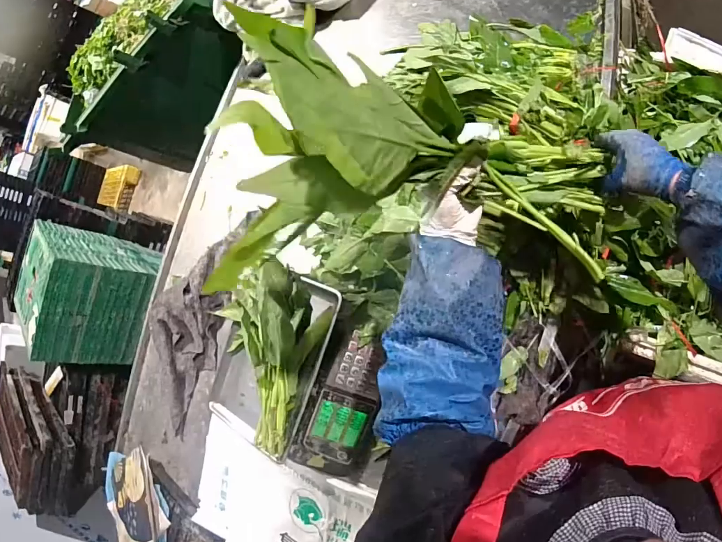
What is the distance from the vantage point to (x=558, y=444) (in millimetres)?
241

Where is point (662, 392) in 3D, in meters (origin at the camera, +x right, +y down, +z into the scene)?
(0.228, 0.085, 0.252)

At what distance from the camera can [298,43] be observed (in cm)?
30.8

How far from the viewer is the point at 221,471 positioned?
958 millimetres

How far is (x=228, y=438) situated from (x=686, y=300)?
105.0 centimetres

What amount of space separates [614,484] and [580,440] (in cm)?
4.1

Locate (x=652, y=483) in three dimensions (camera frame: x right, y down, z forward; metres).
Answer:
(0.189, 0.128, 0.200)

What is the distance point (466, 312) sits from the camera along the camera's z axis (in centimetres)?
42.1

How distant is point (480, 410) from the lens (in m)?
0.412

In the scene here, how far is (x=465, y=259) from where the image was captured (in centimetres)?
42.6

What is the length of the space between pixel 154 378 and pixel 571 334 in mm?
1181

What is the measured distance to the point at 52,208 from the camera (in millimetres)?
1659

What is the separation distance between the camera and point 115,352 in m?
1.481

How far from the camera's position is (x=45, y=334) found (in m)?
1.197

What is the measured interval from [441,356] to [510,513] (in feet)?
0.638

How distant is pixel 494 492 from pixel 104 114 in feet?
6.309

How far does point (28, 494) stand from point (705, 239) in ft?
7.105

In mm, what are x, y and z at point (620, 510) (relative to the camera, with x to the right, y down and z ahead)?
(145, 125, 175)
